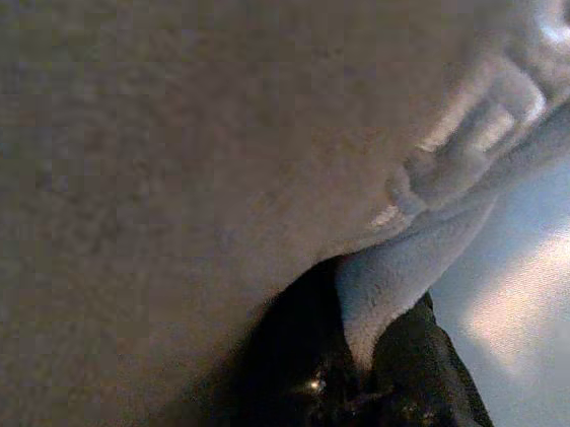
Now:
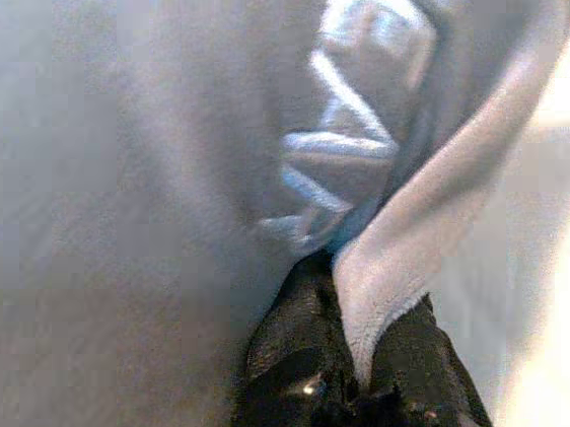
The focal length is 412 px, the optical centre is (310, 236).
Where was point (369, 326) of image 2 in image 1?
moved
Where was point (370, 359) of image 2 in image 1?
moved
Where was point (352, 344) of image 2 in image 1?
moved
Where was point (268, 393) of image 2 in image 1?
on the gripper
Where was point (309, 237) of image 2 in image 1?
moved
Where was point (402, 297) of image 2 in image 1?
moved
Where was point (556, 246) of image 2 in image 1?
out of view
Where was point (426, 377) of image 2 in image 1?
on the gripper
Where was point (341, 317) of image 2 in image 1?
moved
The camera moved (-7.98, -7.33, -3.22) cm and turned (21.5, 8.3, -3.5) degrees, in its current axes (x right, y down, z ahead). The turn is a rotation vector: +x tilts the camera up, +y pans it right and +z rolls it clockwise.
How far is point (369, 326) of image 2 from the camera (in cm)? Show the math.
Same point in image 1: it moved, so can't triangulate
Depth by eye ≈ 6.6 cm
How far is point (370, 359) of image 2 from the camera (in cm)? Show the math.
Same point in image 1: it moved, so can't triangulate
Depth by eye ≈ 6.4 cm
